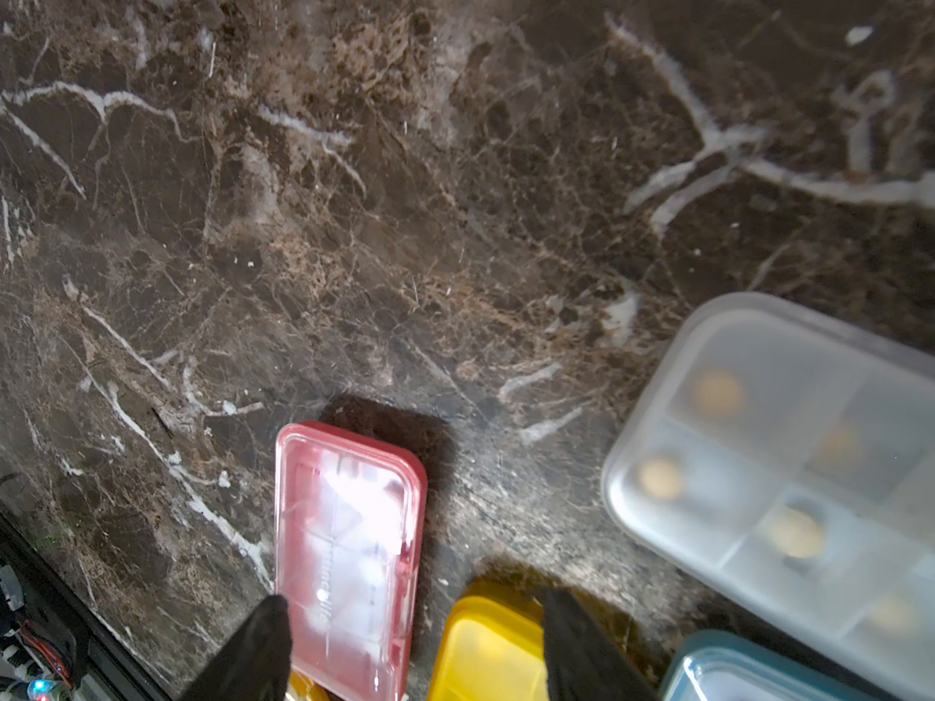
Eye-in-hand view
Question: To reach the frosted white pillbox at <827, 490> starting at the yellow pillbox at <488, 679>, which would be the wrong way to move in the image, left or right?
Options: right | left
Answer: left

Question: In image pixel coordinates, with x growing rightward, does the red pillbox at <348, 561> have a smaller x value than the frosted white pillbox at <827, 490>?
Options: no | yes
Answer: yes

Question: If the blue pillbox at <794, 698> switched sides relative to the gripper, would it end up on the camera's left?
Options: no | yes
Answer: yes

Question: Mirror the photo across its vertical centre line. From the red pillbox at <348, 561>, which way is the blue pillbox at <794, 698> now, left or right?
Options: left | right
Answer: left

